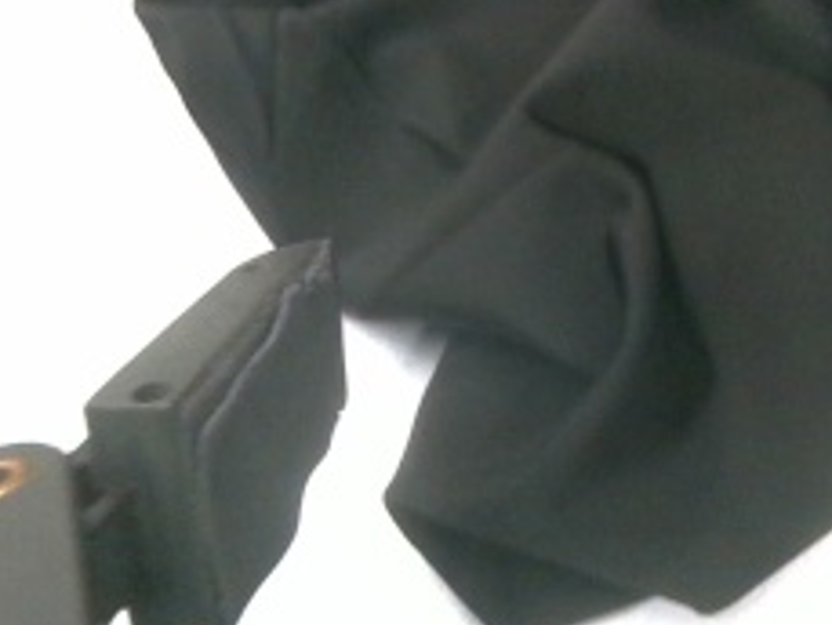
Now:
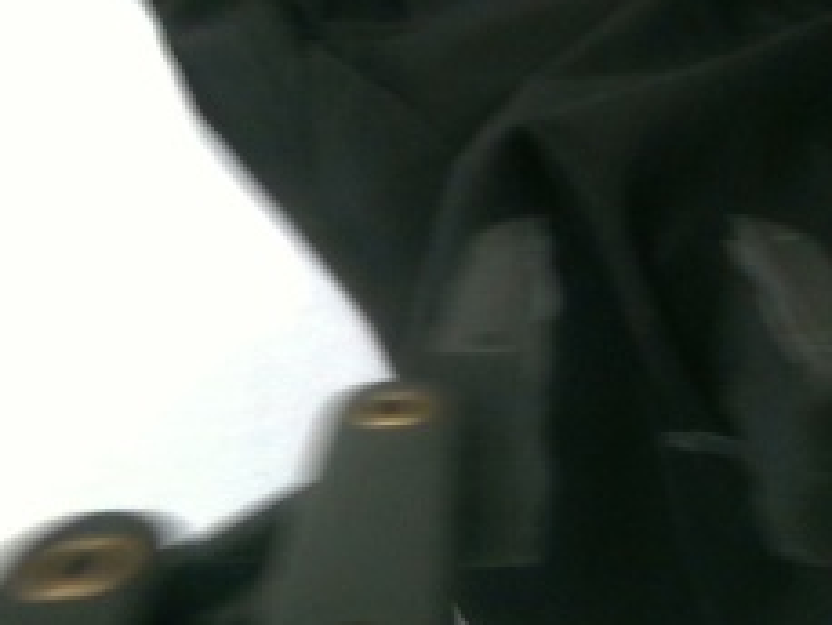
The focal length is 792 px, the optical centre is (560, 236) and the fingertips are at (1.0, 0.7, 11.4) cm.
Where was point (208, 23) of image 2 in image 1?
[183, 8]
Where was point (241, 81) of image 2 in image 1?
[217, 65]
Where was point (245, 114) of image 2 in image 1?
[222, 95]
